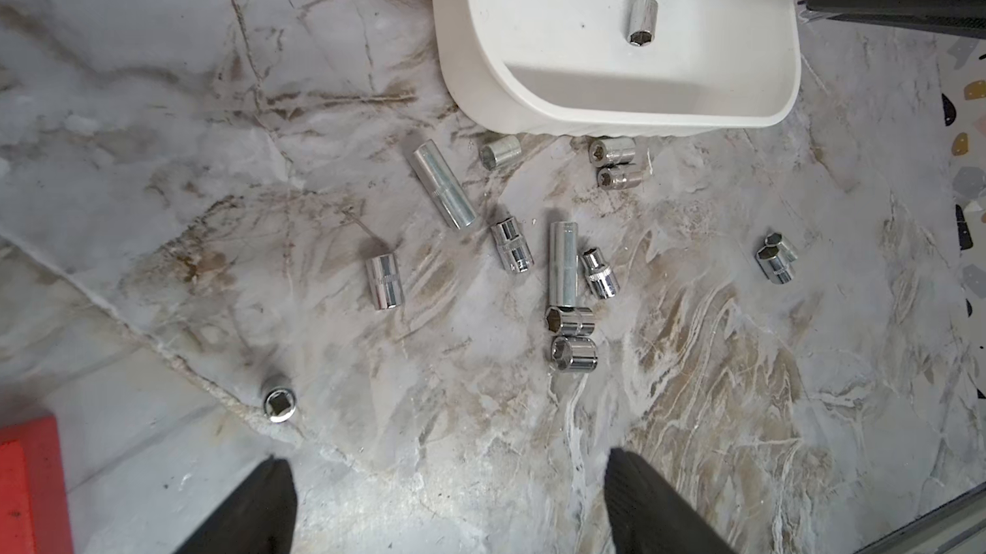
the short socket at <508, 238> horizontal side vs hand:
right
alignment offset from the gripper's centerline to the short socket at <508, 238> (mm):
right by 32 and down by 29
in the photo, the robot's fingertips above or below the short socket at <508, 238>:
below
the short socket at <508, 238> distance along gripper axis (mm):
157
